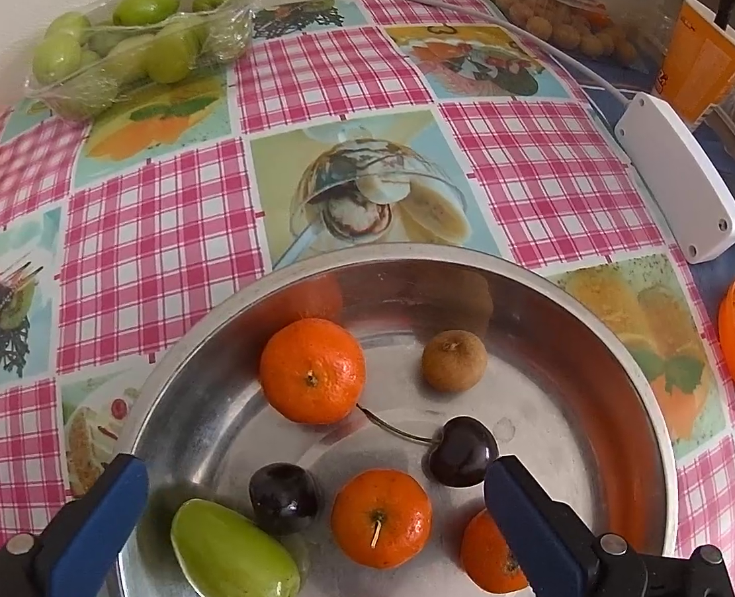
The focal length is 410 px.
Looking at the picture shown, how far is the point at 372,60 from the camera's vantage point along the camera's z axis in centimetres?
26.4

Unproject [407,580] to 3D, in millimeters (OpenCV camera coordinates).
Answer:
(20, 114, 138)

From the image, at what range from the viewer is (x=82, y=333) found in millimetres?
176

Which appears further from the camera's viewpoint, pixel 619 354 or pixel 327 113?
pixel 327 113

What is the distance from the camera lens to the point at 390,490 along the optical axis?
0.129 metres

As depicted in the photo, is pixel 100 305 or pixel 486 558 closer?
pixel 486 558

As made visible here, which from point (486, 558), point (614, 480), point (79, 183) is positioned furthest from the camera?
point (79, 183)

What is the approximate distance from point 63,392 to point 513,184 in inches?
10.70

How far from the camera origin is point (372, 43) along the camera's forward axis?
280 mm

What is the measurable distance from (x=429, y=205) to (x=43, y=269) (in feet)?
0.757

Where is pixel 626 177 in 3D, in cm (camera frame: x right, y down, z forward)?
(18.0, -8.6, 23.1)

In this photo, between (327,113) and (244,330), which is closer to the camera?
(244,330)

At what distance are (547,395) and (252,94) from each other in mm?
250

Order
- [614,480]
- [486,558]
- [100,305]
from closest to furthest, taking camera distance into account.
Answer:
[486,558] < [614,480] < [100,305]

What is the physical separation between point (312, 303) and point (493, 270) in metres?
0.074

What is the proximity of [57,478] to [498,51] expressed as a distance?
0.418 meters

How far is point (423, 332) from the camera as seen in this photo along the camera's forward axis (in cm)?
17.6

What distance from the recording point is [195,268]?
19.3 centimetres

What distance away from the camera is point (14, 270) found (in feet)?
0.624

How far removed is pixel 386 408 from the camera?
0.167 meters

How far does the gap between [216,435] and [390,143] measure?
0.600 ft

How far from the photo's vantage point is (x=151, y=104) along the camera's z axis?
0.248m

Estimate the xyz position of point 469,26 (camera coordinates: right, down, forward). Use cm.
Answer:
(10.0, -24.6, 30.1)
